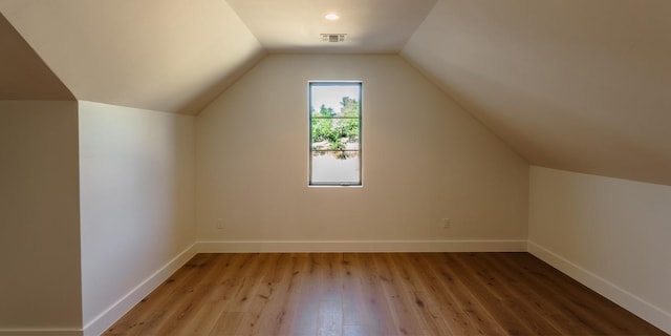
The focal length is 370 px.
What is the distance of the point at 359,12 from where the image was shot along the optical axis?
290cm

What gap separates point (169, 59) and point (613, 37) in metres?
2.72

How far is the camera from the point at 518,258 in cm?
420

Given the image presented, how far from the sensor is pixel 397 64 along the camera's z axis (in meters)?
4.37

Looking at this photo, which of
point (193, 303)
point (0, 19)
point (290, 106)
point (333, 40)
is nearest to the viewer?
point (0, 19)

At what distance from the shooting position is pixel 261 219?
4434mm

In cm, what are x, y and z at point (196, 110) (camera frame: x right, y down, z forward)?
(-161, -66, 427)

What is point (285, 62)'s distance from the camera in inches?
172

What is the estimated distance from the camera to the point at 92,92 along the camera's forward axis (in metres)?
2.39

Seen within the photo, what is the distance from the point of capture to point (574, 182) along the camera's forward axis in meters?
3.64

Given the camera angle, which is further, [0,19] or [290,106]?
[290,106]

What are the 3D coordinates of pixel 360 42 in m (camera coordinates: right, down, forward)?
(0.25, -1.29, 3.81)

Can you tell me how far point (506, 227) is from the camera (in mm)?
4457

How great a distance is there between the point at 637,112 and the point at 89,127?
3.33m

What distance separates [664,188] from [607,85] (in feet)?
4.27

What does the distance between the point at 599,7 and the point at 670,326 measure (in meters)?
2.36

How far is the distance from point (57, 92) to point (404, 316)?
9.11 ft

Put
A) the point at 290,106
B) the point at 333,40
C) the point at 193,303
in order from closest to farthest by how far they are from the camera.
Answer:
the point at 193,303 → the point at 333,40 → the point at 290,106

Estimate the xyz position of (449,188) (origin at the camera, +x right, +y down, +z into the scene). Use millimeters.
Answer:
(1364, 245, 4430)

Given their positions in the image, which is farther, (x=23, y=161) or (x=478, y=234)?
(x=478, y=234)

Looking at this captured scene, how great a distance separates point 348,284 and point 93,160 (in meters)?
2.32

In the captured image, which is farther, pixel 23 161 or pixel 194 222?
pixel 194 222

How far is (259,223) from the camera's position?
4.44 metres
